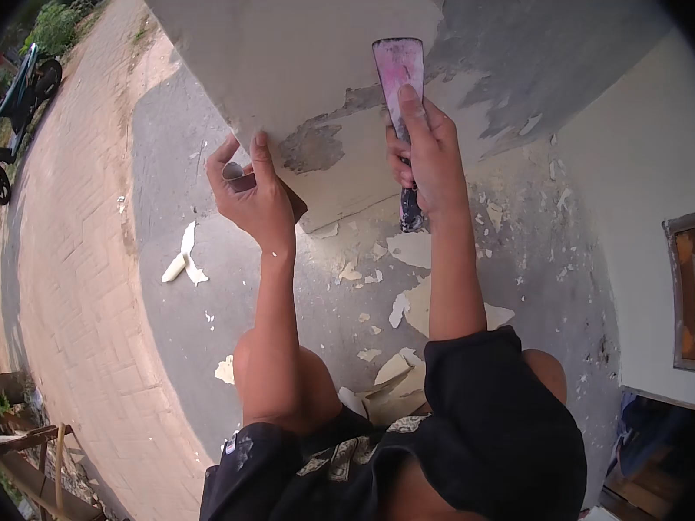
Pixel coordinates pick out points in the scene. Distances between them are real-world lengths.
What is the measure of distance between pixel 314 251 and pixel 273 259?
0.390 meters

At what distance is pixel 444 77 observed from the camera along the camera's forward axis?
0.753ft

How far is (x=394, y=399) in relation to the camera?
0.586 metres

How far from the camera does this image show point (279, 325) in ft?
0.896

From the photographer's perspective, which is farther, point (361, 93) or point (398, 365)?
point (398, 365)

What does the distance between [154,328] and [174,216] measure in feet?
1.241

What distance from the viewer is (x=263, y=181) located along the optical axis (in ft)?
0.753

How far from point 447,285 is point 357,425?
34.8cm

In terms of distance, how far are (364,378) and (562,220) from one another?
2.406 feet

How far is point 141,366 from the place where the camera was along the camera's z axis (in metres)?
0.700

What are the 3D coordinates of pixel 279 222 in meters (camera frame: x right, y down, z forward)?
(-0.064, -0.036, 0.246)

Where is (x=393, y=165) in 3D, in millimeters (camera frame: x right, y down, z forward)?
(42, -86, 231)

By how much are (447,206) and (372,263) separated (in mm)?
427

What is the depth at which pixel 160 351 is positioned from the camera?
2.188 ft

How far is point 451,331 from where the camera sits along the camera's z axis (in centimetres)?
30.4

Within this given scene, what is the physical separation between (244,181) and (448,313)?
0.263 metres

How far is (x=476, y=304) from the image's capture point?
0.954 ft

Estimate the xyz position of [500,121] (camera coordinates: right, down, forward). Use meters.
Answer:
(0.302, -0.273, 0.409)

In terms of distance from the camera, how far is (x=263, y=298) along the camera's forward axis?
271 mm
